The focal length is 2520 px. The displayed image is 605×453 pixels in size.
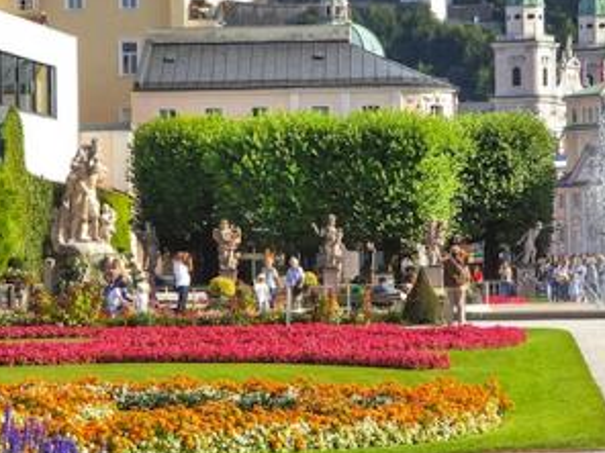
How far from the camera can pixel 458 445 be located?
2276 cm

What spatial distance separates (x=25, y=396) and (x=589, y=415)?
5756 mm

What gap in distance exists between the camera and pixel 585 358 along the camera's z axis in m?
35.3

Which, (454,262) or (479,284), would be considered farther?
(479,284)

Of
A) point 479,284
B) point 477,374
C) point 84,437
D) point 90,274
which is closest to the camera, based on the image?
point 84,437

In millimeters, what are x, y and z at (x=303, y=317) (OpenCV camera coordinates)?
(18, 1593, 44215)

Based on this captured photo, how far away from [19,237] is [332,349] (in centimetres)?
3795

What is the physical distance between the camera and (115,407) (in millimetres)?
25175

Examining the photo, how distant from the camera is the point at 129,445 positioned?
2222cm

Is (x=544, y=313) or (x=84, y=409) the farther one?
(x=544, y=313)

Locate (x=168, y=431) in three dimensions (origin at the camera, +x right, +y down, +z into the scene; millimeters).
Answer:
(-1203, 1846, 22714)

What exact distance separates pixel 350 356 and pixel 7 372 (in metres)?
4.63

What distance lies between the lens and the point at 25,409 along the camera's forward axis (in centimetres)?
2414

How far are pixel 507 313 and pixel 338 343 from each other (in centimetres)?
2188

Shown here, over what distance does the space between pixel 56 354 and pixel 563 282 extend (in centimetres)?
3723

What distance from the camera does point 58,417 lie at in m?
23.3

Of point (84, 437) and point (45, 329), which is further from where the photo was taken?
point (45, 329)

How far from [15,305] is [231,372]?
20.6m

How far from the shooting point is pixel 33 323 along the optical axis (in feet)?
136

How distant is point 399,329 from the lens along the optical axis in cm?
3998

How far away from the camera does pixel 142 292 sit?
49438 mm

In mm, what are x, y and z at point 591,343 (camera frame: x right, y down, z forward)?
(4476, 1819, 39007)

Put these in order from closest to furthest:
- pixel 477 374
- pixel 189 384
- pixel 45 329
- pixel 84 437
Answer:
pixel 84 437 < pixel 189 384 < pixel 477 374 < pixel 45 329
